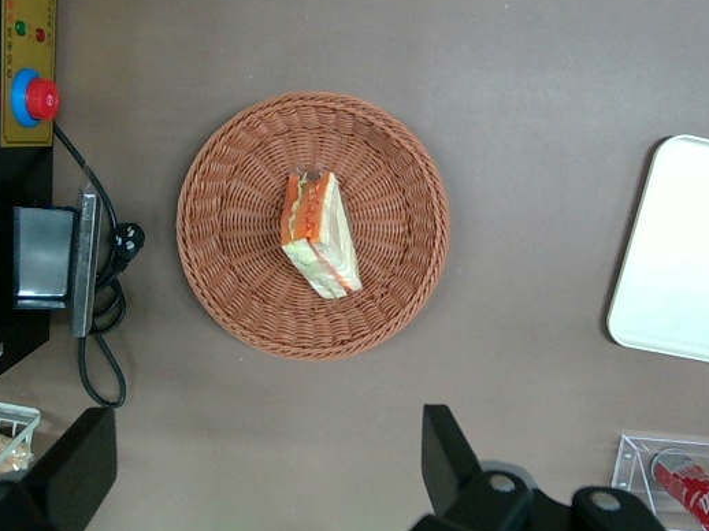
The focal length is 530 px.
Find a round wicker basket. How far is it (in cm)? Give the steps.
Location: (241, 277)
Edges: (177, 226), (448, 226)
Span in the image = 448 − 177 = 271 px
Real span ≈ 29.1 cm
Depth = focal length × real span ÷ span in the image = 530 × 29.1 ÷ 271 = 56.9 cm
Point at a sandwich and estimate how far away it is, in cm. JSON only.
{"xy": [315, 229], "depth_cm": 50.2}
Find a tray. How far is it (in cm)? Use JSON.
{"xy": [698, 281], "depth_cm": 64.9}
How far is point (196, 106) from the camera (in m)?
0.60
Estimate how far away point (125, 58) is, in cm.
58.8
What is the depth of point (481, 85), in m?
0.61
